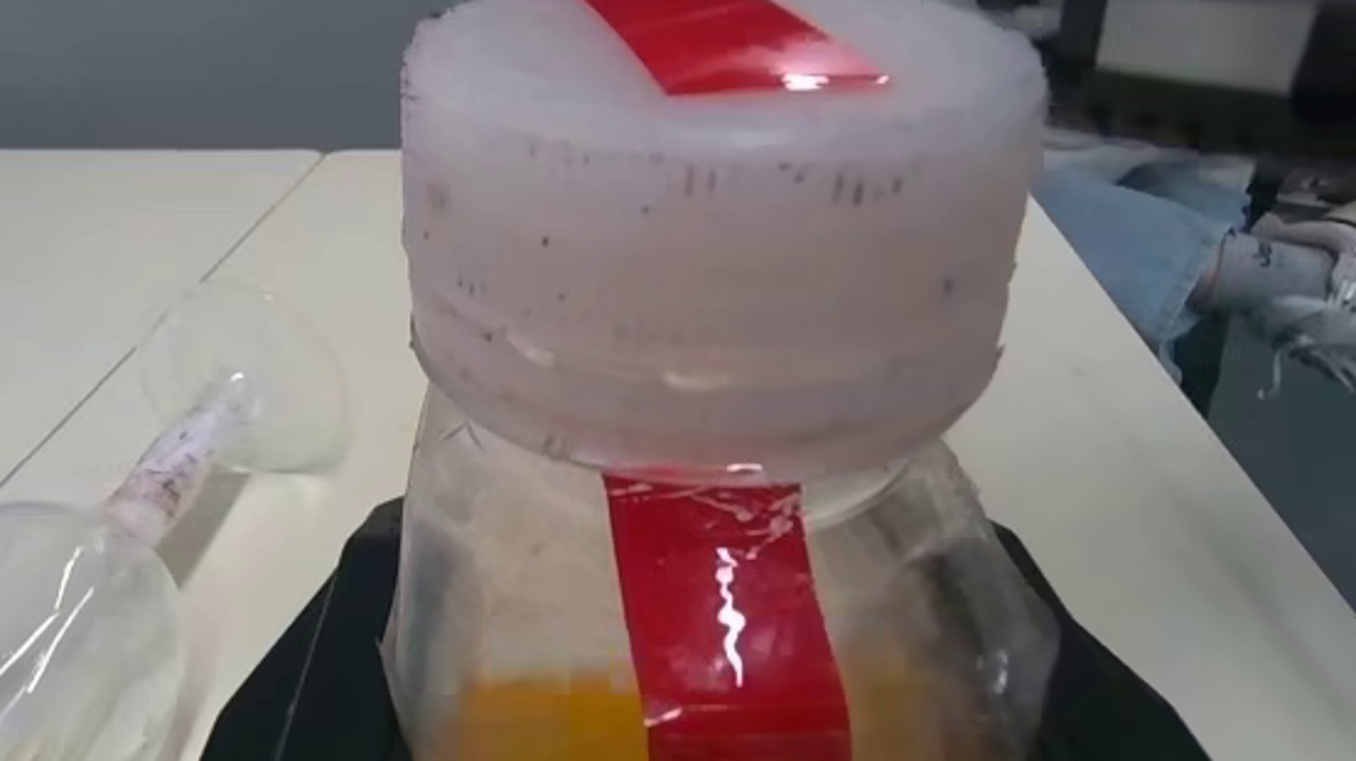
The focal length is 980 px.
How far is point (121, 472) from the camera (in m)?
0.336
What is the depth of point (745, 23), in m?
0.062
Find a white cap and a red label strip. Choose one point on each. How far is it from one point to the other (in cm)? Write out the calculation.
White cap: at (588, 298), depth ≈ 5.5 cm
Red label strip: at (735, 666), depth ≈ 5.7 cm
Offset in the image plane ≈ 2.3 cm
Depth offset = 5.7 - 5.5 = 0.2 cm
Distance = √(offset in the image plane² + depth offset²) = √(2.3² + 0.2²) = 2.3 cm
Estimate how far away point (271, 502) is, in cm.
31.8
